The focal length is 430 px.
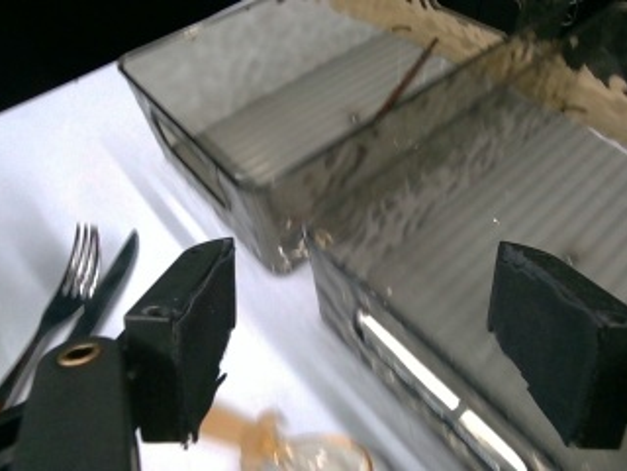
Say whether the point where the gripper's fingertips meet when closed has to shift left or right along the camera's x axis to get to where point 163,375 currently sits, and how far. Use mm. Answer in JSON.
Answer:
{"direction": "left", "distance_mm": 34}

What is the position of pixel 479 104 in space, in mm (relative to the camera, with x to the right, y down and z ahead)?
(86, -68, 219)

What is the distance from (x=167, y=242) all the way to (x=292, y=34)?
0.191 m

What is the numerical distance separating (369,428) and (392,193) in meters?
0.113

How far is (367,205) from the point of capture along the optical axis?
0.203m

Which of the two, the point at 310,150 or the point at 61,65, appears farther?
the point at 61,65

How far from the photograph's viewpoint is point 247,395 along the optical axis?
21.3 cm

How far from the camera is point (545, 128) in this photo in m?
0.305

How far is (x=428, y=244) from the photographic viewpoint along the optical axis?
255 mm

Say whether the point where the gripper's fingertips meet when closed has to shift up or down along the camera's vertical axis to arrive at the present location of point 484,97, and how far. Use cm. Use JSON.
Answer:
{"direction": "up", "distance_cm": 7.8}

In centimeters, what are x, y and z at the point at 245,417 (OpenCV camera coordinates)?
(-3.3, 8.8, 20.7)

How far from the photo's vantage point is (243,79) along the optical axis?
1.093 ft

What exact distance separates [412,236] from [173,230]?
0.506 feet

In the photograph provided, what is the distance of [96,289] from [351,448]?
172 mm

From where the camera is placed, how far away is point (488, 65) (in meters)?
0.250

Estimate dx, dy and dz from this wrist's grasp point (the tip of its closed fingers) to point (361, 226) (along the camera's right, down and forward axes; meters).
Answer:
(0.013, -0.011, 0.100)

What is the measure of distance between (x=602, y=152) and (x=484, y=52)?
0.393 feet

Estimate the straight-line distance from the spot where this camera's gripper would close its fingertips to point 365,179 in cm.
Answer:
8.3

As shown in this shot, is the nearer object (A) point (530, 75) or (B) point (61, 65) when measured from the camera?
(A) point (530, 75)

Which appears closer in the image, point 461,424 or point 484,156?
point 461,424

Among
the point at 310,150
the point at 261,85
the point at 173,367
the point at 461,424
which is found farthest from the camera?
the point at 261,85

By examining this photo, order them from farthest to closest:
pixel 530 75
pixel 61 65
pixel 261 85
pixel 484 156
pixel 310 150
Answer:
pixel 61 65, pixel 261 85, pixel 310 150, pixel 484 156, pixel 530 75

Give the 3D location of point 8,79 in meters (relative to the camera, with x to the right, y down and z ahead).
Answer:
(-0.312, -0.160, 0.439)

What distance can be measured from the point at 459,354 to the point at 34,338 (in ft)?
0.759

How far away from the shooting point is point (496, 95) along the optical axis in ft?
0.739

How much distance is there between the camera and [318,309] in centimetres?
23.7

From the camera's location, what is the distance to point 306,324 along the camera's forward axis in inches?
9.16
